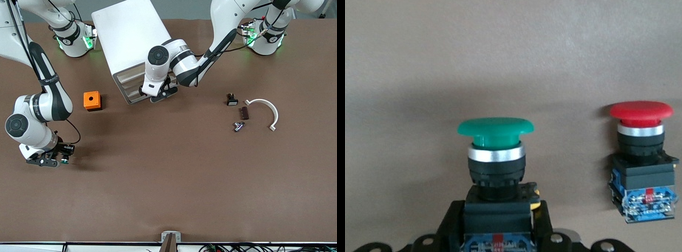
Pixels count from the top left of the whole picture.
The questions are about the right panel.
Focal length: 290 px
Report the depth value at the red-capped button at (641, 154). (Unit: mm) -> Roughly 183 mm from the viewpoint.
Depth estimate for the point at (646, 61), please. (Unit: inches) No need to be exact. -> The point at (646, 61) sits about 8 in away.
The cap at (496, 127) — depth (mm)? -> Its depth is about 142 mm.
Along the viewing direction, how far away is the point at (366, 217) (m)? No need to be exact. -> 0.21 m.
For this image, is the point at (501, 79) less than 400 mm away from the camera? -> yes
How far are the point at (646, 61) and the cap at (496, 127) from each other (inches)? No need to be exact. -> They're about 5 in apart.
